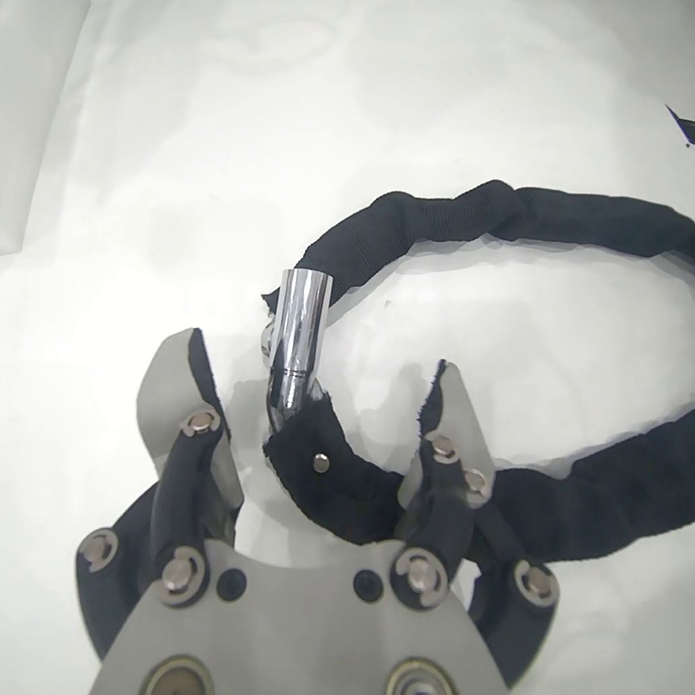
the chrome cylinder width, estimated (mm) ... 18
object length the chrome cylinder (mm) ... 55
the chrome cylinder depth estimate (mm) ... 111
